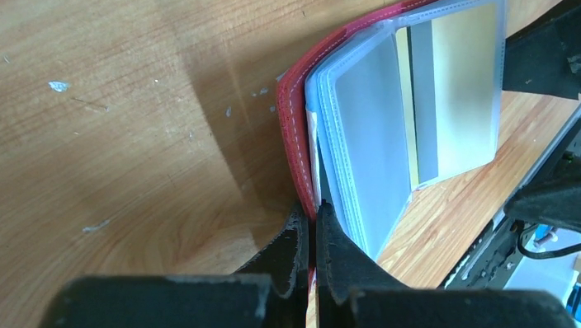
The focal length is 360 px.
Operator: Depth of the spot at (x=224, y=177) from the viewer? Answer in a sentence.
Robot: The spot at (x=224, y=177) appears at a camera distance of 128mm.
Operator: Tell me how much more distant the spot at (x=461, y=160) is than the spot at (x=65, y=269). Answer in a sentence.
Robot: Seen from the camera, the spot at (x=461, y=160) lies further off than the spot at (x=65, y=269) by about 87mm.
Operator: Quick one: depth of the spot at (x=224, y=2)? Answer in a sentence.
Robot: The range from the camera to the spot at (x=224, y=2) is 113mm.
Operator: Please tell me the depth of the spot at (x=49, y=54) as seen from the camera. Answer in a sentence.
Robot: From the viewpoint of this photo, the spot at (x=49, y=54) is 90mm away.
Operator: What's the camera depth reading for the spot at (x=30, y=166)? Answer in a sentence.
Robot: From the lens, the spot at (x=30, y=166) is about 93mm away.
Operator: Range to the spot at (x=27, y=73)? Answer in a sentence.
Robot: Measured from the camera, the spot at (x=27, y=73) is 88mm away.
